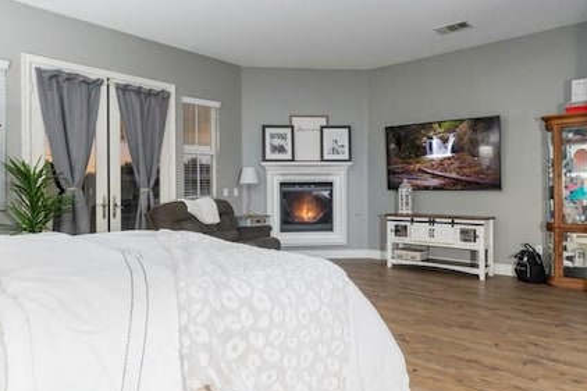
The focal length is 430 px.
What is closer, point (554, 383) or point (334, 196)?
point (554, 383)

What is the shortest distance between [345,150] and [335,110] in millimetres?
654

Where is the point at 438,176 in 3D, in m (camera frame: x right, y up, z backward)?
(2.00, 0.27, -5.77)

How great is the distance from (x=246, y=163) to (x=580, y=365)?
5.02 metres

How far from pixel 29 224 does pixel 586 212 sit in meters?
5.45

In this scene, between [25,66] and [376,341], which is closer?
[376,341]

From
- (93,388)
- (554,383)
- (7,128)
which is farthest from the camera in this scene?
(7,128)

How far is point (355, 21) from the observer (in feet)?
15.3

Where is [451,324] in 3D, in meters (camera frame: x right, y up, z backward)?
(1.26, -1.03, -3.35)

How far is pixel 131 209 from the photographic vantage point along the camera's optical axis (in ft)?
17.3

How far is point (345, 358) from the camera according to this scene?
4.98ft

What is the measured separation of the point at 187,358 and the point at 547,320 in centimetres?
326

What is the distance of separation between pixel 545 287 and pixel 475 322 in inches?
65.8

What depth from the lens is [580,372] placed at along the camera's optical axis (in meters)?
2.40

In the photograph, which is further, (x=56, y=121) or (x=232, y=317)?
(x=56, y=121)

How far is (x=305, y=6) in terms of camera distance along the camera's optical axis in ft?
14.1

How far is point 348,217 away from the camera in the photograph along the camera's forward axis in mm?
6698

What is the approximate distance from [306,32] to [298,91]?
1612mm

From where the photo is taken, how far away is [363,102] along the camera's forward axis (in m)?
6.68

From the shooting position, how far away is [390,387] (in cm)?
169

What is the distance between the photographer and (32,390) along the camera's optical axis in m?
0.96

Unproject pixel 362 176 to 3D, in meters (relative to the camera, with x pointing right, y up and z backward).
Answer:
(1.10, 0.31, -6.72)

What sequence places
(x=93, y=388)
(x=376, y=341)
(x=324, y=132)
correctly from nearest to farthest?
(x=93, y=388) → (x=376, y=341) → (x=324, y=132)
